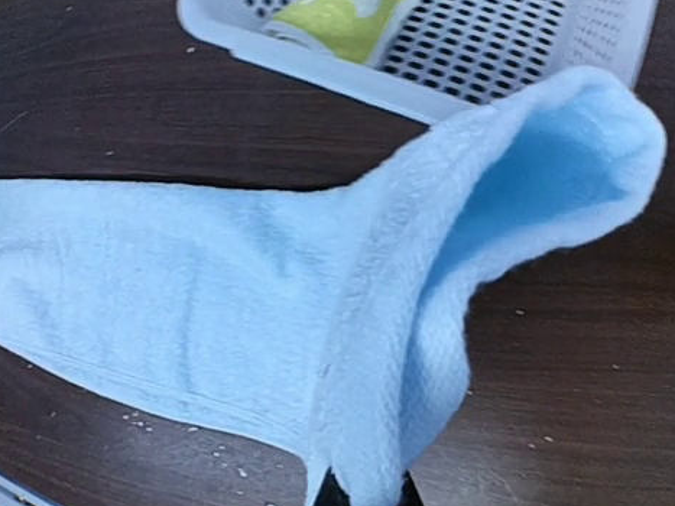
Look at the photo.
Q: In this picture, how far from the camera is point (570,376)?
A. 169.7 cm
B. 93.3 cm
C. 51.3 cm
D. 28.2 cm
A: D
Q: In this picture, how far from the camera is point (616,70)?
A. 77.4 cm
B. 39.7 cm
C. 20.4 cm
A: C
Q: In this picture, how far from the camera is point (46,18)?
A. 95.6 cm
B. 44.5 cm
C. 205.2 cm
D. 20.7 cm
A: B
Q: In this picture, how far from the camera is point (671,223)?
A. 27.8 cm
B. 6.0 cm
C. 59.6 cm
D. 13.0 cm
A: A
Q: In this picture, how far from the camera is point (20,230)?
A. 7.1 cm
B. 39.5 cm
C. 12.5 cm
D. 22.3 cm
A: B
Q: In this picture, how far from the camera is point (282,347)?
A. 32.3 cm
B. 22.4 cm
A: A
